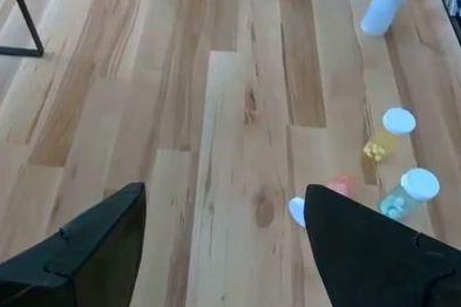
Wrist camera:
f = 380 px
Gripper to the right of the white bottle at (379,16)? No.
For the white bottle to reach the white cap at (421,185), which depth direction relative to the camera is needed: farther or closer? Closer.
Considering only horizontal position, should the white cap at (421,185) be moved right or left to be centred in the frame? Left.
